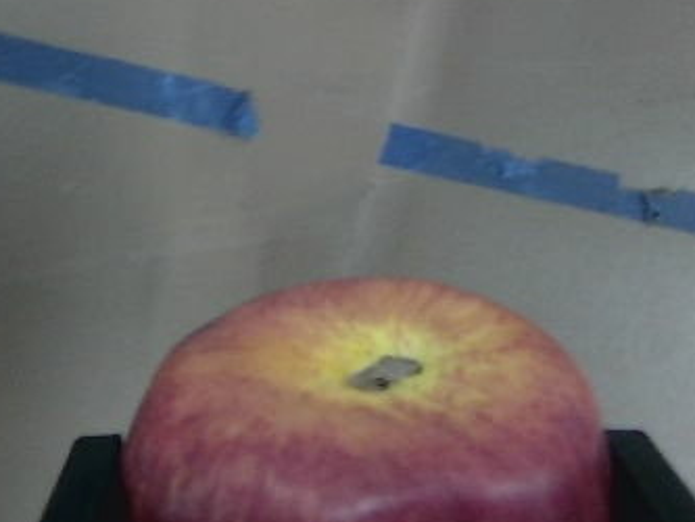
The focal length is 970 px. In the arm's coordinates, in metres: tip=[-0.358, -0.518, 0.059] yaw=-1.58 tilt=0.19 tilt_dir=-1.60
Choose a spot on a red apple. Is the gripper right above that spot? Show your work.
Red apple: pixel (362, 447)
Going straight down, the gripper lands at: (284, 340)
Gap right in the image ≈ -0.009 m (measured parallel to the ground, though from here the point appears right of the landing spot)
Gap up in the image ≈ 0.022 m (measured parallel to the ground, though from here the point appears below the landing spot)
Image right, in the arm's axes = (cos(yaw), sin(yaw)) = (cos(-1.58), sin(-1.58)) = (-0.009, -1.000)
Image up, in the arm's axes = (-sin(yaw), cos(yaw)) = (1.000, -0.009)
Move = gap right × image right + gap up × image up = -0.009 × (-0.009, -1.000) + 0.022 × (1.000, -0.009) = (0.022, 0.009) m
New position = tip + move = (-0.358, -0.518) + (0.022, 0.009) = (-0.336, -0.509) m
Length of the move = √(0.022² + 0.009²) = 0.024 m
Lined up (within 0.02 m)? 0.024 ≥ 0.02, so no
